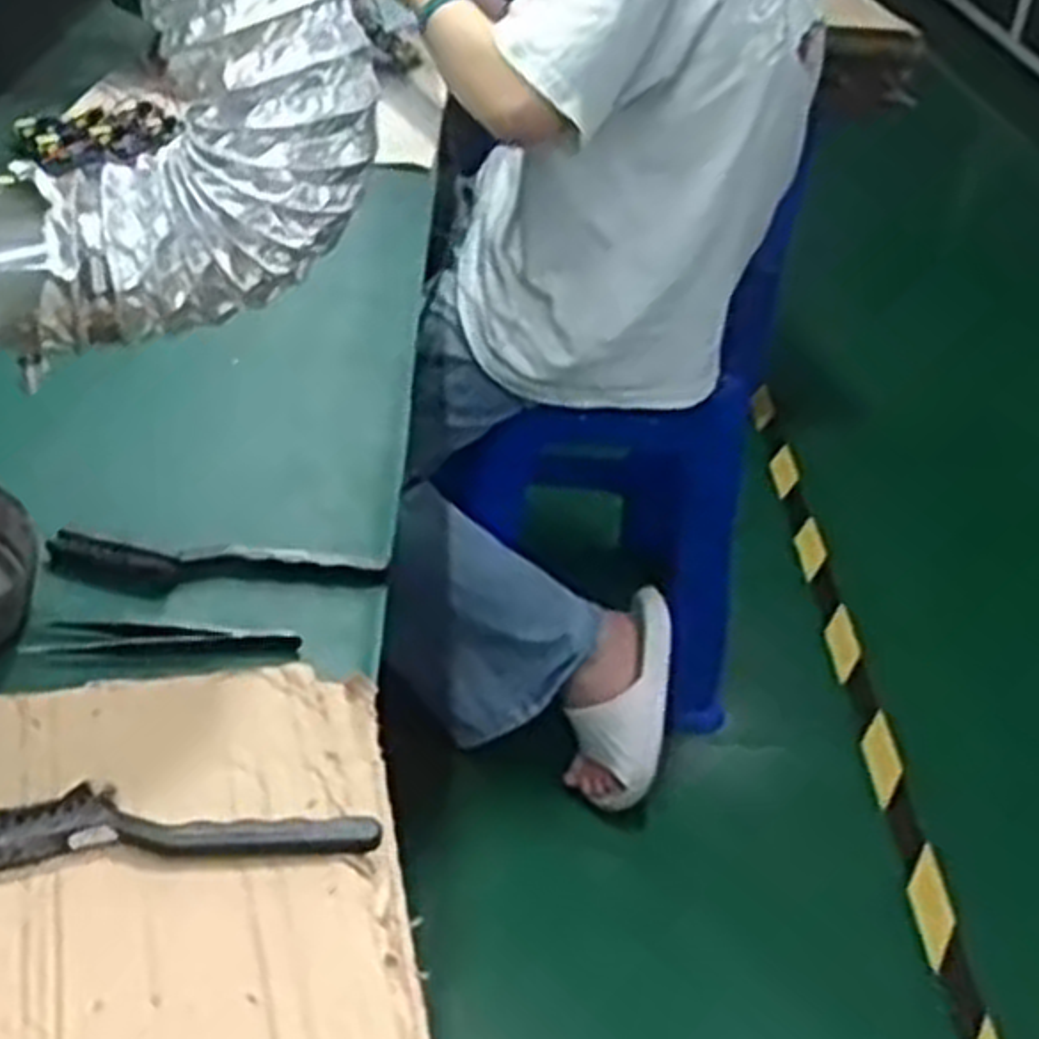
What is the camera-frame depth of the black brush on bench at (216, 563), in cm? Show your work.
Edge pixels: (47, 555), (382, 585)
Real size across the view ≈ 17.3 cm
Apparent size = √((382 − 47)² + (585 − 555)²) = 336 px
Focal length ≈ 1360 px
Distance from the camera = focal length × real size ÷ apparent size = 1360 × 17.3 ÷ 336 = 70.0 cm
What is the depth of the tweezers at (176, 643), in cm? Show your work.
Edge pixels: (24, 640), (303, 641)
Real size across the view ≈ 13.3 cm
Apparent size = √((303 − 24)² + (641 − 640)²) = 279 px
Distance from the camera = focal length × real size ÷ apparent size = 1360 × 13.3 ÷ 279 = 64.8 cm
